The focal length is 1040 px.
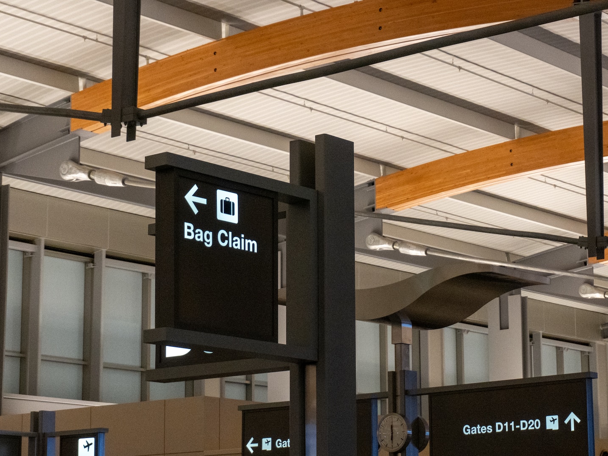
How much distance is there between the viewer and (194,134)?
49.2 ft

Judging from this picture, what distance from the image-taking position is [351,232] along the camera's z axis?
3997 mm

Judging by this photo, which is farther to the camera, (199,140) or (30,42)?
(199,140)

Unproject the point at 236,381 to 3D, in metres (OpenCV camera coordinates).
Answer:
(-1.31, 2.99, 20.23)

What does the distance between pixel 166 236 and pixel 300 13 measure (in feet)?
28.3

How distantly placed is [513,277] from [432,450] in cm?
140

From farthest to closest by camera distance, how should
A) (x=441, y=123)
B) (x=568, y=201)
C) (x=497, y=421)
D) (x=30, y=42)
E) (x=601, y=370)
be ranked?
(x=601, y=370), (x=568, y=201), (x=441, y=123), (x=30, y=42), (x=497, y=421)

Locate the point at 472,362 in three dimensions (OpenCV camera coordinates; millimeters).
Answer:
(3940, 3139, 24237)

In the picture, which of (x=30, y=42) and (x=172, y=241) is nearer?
(x=172, y=241)

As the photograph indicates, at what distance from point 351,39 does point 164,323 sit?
705 cm

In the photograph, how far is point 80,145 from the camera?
49.0 ft

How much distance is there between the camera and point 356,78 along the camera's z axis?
13.2 m

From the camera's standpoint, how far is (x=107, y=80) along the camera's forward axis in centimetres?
1275

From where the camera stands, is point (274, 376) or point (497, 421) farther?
point (274, 376)

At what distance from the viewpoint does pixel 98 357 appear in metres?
18.0

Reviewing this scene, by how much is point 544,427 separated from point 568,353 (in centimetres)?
2092

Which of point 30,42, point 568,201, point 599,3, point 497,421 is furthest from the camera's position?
point 568,201

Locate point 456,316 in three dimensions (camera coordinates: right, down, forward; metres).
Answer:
(0.95, 0.55, 6.49)

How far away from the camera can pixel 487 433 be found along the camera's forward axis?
6260 millimetres

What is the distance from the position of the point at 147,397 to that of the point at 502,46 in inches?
390

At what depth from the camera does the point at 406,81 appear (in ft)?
44.4

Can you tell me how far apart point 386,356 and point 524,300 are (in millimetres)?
3231

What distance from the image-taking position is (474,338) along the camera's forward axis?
24439mm
